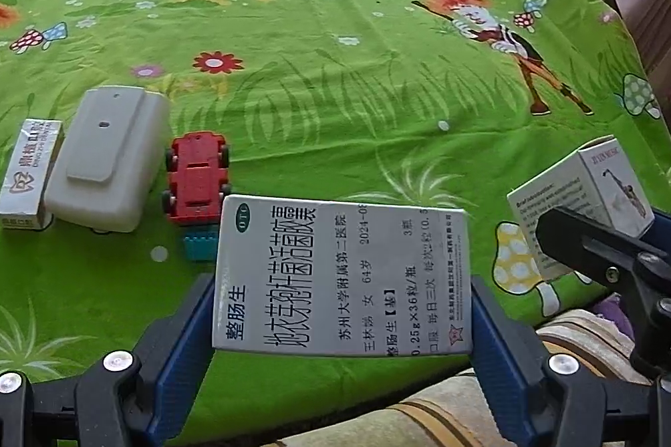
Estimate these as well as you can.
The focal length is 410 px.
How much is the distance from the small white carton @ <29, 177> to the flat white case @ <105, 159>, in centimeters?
Somewhere around 5.9 cm.
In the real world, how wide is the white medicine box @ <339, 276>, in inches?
Around 1.5 in, I'd say.
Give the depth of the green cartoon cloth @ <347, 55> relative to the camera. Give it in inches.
Close to 14.2 in.
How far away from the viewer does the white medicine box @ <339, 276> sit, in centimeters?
Close to 9.9 cm.
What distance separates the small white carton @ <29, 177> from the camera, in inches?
It's about 7.7 in away.
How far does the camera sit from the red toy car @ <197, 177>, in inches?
Somewhere near 8.4 in.
